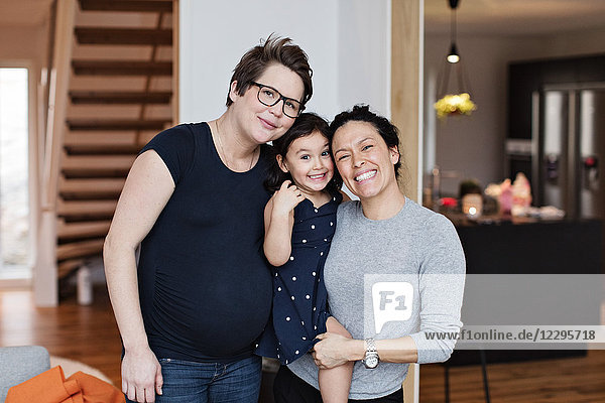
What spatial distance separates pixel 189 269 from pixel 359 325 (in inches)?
18.9

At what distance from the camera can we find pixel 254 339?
2.01 m

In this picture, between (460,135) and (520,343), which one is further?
(460,135)

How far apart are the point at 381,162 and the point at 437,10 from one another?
561cm

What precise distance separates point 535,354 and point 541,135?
3921 millimetres

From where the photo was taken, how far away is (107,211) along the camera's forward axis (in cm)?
693

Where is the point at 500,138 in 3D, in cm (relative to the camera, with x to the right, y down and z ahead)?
(262, -83, 934)

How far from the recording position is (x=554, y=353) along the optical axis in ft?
16.2

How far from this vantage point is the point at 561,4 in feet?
21.9

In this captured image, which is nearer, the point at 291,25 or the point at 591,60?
the point at 291,25

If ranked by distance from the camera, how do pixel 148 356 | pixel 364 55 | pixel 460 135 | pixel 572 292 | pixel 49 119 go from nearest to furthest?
pixel 148 356, pixel 364 55, pixel 572 292, pixel 49 119, pixel 460 135

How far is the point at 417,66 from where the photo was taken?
2758 millimetres

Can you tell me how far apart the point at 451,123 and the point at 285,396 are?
7.60 m

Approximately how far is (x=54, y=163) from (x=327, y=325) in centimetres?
458

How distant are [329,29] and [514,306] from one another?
2.55 meters

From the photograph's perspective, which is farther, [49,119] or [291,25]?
[49,119]

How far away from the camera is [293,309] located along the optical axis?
199cm

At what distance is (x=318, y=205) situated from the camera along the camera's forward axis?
208cm

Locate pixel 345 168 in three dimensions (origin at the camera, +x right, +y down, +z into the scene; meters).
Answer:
(0.11, -0.09, 1.88)

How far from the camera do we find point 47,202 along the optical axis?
636cm

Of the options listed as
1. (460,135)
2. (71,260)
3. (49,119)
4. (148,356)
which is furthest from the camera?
(460,135)

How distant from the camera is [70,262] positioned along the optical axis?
7062 millimetres

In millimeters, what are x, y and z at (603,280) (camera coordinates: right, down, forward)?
(2271, 597, 5320)
